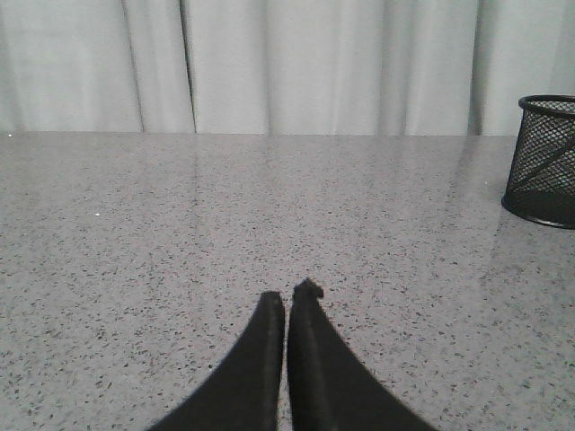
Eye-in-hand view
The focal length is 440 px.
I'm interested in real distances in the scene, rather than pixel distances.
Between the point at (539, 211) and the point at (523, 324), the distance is 15.4cm.
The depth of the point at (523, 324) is 25.8cm.
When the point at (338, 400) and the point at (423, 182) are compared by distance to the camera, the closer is the point at (338, 400).
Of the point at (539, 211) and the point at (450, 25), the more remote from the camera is the point at (450, 25).
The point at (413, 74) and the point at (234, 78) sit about 24.9cm from each other.
